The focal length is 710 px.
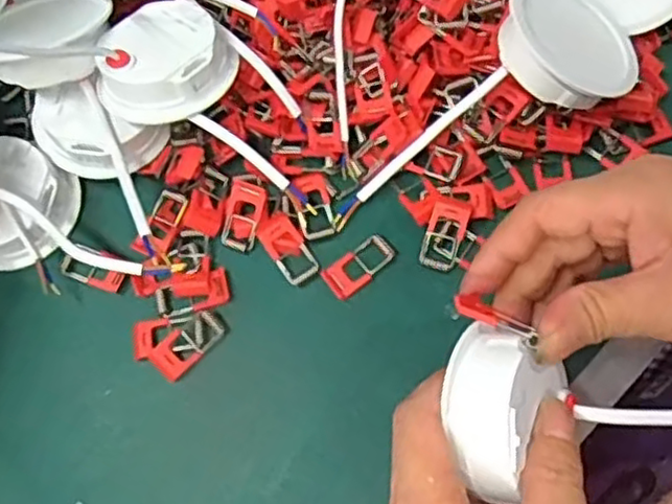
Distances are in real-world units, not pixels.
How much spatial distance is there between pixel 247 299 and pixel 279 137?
0.088 meters

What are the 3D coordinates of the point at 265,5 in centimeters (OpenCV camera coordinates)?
(-3.8, -13.4, 39.0)

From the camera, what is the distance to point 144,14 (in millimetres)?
364

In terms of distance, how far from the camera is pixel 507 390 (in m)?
0.242

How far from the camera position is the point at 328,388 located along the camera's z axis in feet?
1.104

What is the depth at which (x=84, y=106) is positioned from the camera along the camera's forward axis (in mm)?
368

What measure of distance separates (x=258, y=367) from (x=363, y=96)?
0.149 metres

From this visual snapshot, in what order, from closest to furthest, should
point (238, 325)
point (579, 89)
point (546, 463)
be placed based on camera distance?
point (546, 463)
point (579, 89)
point (238, 325)

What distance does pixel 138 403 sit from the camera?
1.137 ft

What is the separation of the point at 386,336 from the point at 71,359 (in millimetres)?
158

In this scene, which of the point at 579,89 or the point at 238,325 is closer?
the point at 579,89

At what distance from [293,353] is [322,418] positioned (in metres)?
0.034

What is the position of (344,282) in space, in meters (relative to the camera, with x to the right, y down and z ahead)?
(0.004, 0.015, 0.353)

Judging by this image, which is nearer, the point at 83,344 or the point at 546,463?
the point at 546,463

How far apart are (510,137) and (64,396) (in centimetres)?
25.6

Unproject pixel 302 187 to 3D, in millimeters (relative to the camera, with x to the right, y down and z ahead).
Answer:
(-17, -33, 368)

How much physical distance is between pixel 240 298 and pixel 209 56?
0.389 feet

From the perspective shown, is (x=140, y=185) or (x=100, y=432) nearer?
(x=100, y=432)

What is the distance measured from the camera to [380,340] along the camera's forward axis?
341 millimetres

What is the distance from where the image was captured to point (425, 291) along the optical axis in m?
0.347

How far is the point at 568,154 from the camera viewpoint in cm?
35.7

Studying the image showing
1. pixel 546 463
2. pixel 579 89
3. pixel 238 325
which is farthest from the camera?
pixel 238 325

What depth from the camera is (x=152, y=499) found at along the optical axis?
1.093ft
